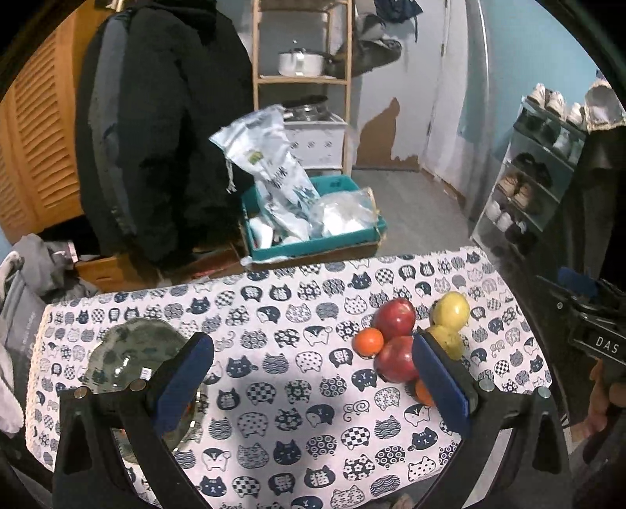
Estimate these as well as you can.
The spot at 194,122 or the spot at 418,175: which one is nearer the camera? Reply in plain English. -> The spot at 194,122, it seems.
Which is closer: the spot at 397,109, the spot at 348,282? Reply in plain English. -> The spot at 348,282 is closest.
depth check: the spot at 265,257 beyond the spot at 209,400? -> Yes
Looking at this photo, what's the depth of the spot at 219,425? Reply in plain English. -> The spot at 219,425 sits about 26.2 cm away.
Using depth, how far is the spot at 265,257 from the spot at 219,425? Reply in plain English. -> I get 37.1 cm.
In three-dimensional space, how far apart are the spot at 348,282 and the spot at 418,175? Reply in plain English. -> Roughly 167.0 cm in a straight line.
